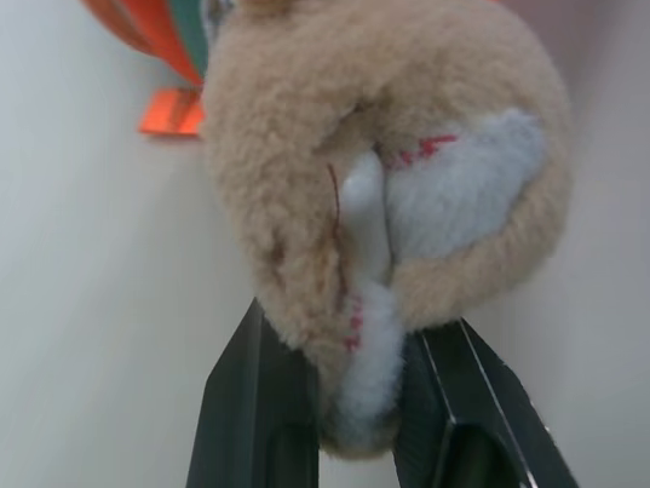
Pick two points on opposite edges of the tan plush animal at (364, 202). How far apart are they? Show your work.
Physical size: about 4.7 cm
Edges: (223, 202), (567, 202)
Size in the image = 567 - 223 = 344 px
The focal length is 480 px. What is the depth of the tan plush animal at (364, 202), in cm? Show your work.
Depth = focal length * physical size / size in the image = 480 * 4.7 / 344 = 6.6 cm
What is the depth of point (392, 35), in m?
0.063
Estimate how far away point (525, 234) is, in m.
0.064
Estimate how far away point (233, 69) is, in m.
0.066
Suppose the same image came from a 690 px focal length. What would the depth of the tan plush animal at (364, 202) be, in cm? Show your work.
Depth = focal length * physical size / size in the image = 690 * 4.7 / 344 = 9.4 cm
